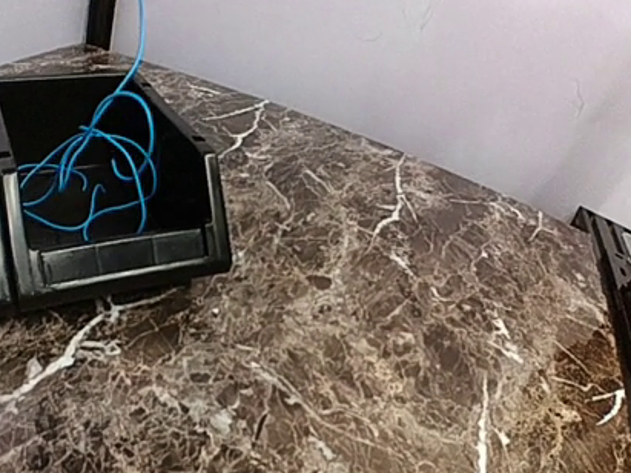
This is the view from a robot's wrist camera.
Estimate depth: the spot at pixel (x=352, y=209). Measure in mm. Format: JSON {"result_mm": 443}
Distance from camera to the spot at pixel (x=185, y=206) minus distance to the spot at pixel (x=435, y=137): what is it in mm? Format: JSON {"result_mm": -337}
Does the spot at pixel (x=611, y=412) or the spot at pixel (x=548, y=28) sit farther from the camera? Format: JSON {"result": "spot at pixel (x=548, y=28)"}
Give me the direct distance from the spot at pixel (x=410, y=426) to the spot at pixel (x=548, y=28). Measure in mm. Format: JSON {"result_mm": 492}
